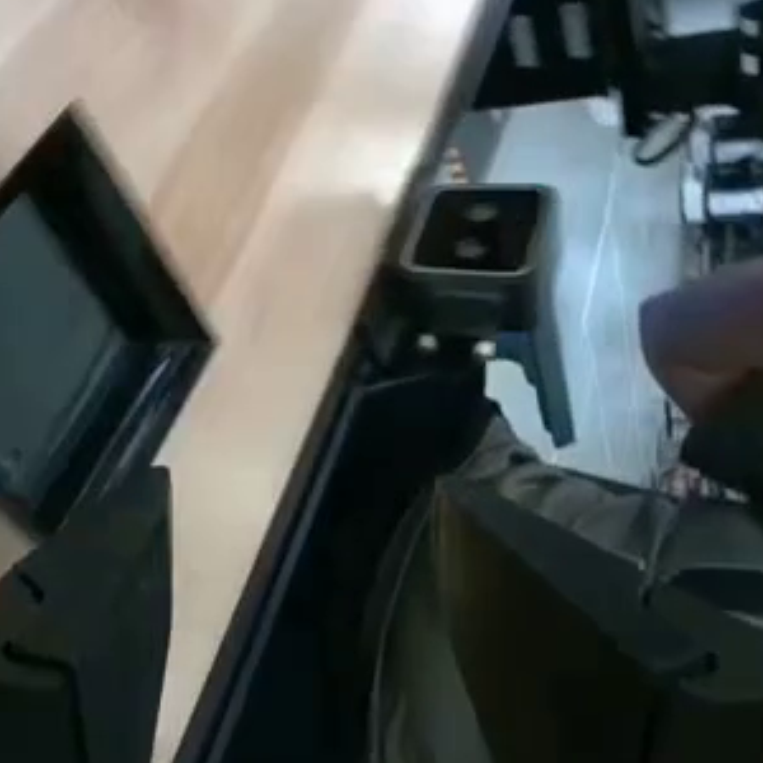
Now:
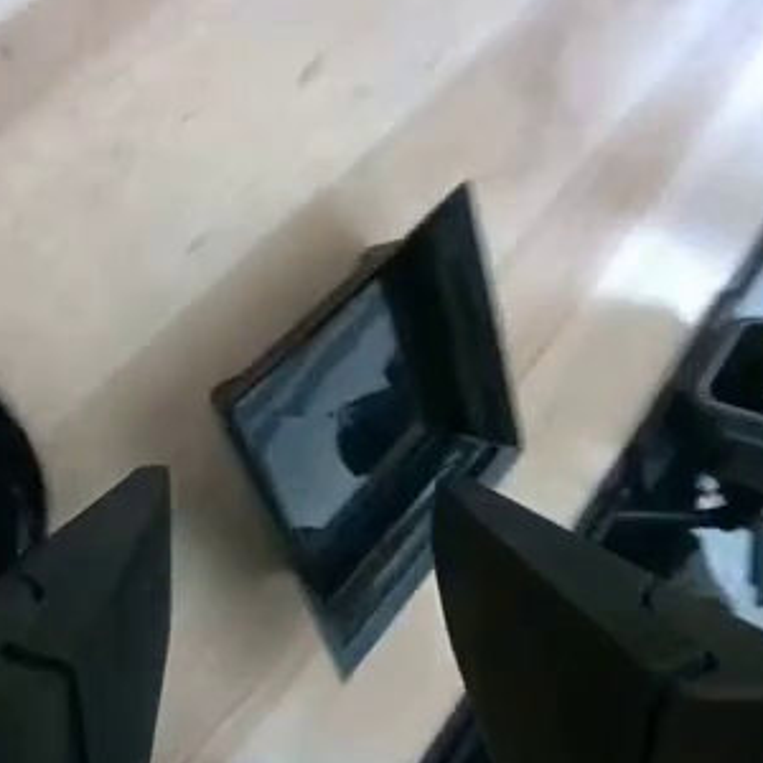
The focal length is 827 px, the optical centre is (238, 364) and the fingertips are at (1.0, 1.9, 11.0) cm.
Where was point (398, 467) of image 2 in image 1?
[98, 387]
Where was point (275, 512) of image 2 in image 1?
out of view
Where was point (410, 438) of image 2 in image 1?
[106, 359]
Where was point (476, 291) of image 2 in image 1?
[123, 201]
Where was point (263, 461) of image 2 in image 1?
out of view
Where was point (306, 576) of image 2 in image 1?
[17, 510]
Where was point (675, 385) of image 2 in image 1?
[385, 261]
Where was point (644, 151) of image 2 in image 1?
[297, 48]
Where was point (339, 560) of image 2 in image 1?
[51, 488]
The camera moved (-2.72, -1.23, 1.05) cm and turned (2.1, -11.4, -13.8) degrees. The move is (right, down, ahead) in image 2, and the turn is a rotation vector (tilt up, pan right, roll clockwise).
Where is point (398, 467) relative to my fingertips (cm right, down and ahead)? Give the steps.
In image 1: (98, 387)
Lens distortion: small
With the camera's turn undone = (98, 387) rotated by (-2.1, 11.4, 13.8) degrees = (257, 403)
Disparity in x = 257 − 398 = -141 px
Pixels from centre = 257 − 238 = 19 px
Depth = (focal length × move right − pixels from centre × move ahead) ÷ disparity = (827 × (-2.72) − 19 × 1.05) ÷ (-141) = (-2249.44 − 19.95) ÷ (-141) = -2269.39 ÷ (-141) = 16.1 cm
Right of the camera = (x − centre x) × depth ÷ focal length = (398 − 238) × 16.1 ÷ 827 = 3.1 cm
Down from the camera = (y − centre y) × depth ÷ focal length = (467 − 364) × 16.1 ÷ 827 = 2.0 cm
From the fingertips = (right, down, depth) − fingertips = (3.1, 2.0, 16.1) − (1.0, 1.9, 11.0) = (2.1, 0.1, 5.1) cm
Is that point where the fingertips would close? no
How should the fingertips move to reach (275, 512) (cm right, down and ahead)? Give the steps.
In image 1: out of view, so can't triangulate
Estimated depth ≈ 13.5 cm
Right of the camera = (x − centre x) × depth ÷ focal length = (275 − 238) × 13.5 ÷ 827 = 0.6 cm
Down from the camera = (y − centre y) × depth ÷ focal length = (512 − 364) × 13.5 ÷ 827 = 2.4 cm
From the fingertips = (right, down, depth) − fingertips = (0.6, 2.4, 13.5) − (1.0, 1.9, 11.0) = (-0.4, 0.5, 2.5) cm
Is that point where the fingertips would close? no
